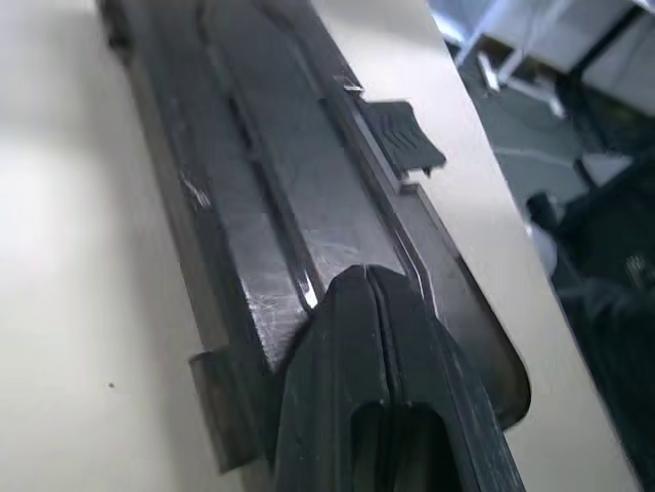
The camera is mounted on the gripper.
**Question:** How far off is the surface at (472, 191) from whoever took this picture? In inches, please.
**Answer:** 7.8 in.

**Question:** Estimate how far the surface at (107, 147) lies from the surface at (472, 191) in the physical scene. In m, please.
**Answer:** 0.157 m.

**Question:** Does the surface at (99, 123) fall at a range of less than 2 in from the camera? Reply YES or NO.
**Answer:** NO.

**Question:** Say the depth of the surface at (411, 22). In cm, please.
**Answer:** 26.9 cm.

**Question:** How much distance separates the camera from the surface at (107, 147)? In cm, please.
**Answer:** 12.9 cm.

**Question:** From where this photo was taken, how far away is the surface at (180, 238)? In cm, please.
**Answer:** 11.2 cm.

